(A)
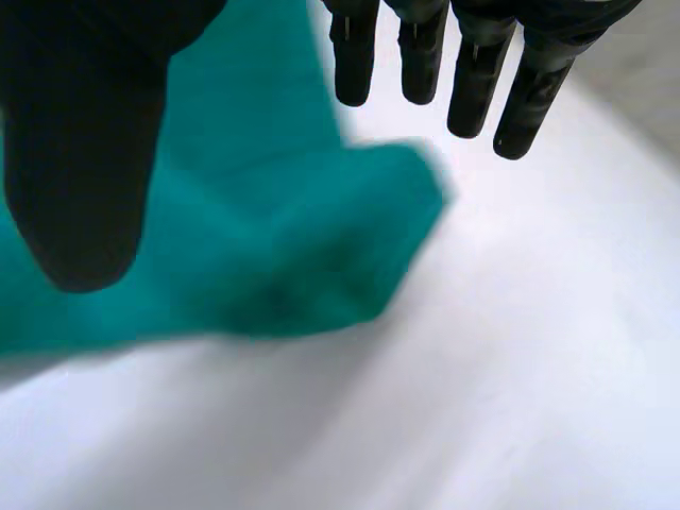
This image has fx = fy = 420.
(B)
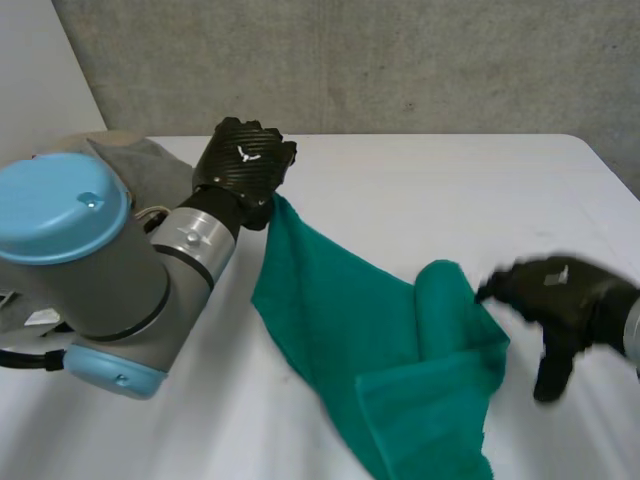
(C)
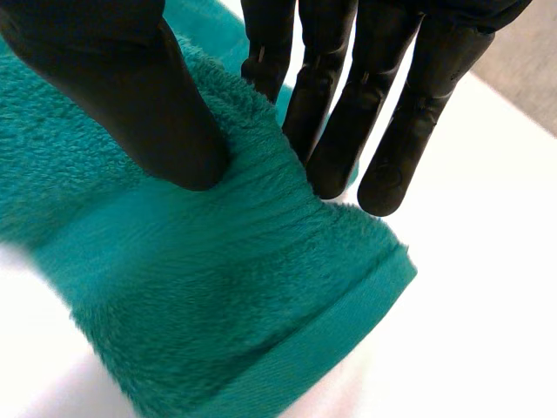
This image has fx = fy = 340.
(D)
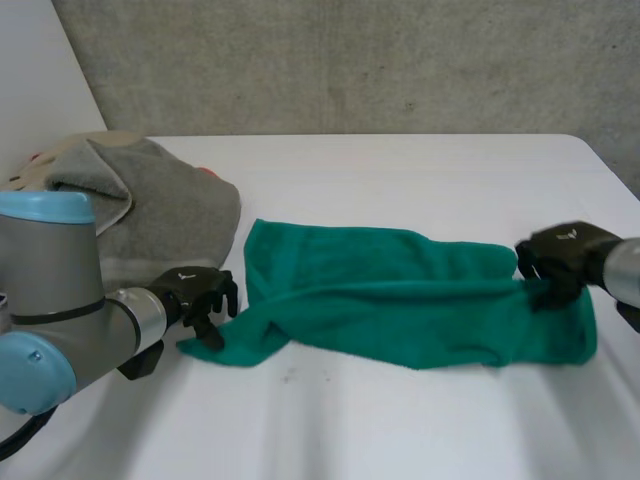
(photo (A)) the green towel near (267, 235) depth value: 29.0 centimetres.
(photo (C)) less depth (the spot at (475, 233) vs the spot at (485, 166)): The spot at (475, 233).
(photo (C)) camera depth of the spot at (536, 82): 53.3 centimetres.
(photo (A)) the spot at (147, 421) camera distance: 20.2 centimetres.
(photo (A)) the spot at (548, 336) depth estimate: 32.9 centimetres.
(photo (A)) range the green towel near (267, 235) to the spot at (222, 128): 10.3 centimetres.
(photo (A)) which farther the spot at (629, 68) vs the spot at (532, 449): The spot at (629, 68).
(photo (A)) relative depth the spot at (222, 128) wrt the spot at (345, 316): 5.4 centimetres.
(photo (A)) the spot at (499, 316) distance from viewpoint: 32.3 centimetres.
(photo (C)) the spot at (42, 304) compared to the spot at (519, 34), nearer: The spot at (42, 304).
